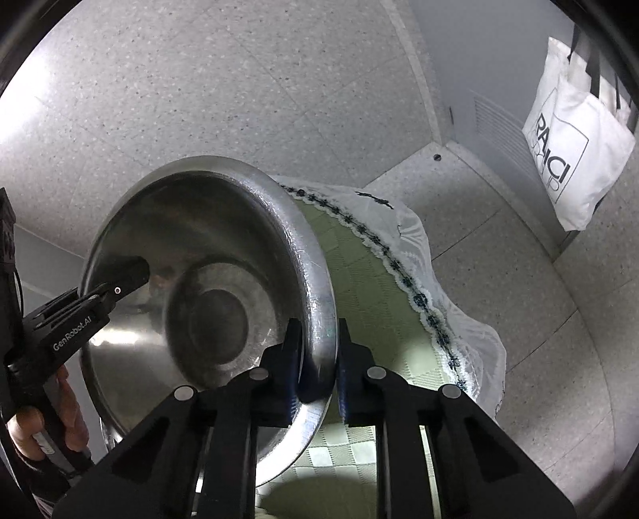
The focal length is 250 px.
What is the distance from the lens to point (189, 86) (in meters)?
0.618

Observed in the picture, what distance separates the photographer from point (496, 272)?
2.735 ft

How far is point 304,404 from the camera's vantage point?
0.089 metres

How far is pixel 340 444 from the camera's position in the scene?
12.3 centimetres

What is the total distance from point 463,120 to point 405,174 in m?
0.453

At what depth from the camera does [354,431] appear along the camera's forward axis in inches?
4.80

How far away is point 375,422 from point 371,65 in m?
1.132

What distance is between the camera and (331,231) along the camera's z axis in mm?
176

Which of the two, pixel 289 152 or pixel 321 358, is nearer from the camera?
pixel 321 358

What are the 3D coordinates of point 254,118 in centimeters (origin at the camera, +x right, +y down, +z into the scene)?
(-23.7, -56.3, 82.5)

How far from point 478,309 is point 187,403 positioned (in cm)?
106.1

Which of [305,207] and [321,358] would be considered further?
[305,207]

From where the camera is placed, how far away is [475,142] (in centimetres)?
90.6

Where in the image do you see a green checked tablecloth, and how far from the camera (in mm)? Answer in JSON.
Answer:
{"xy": [372, 276], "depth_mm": 149}

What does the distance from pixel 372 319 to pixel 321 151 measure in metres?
1.068

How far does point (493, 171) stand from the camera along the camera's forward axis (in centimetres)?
91.9

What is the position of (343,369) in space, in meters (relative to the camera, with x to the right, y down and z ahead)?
(0.010, 0.039, 0.083)

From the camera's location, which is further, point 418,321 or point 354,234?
point 354,234
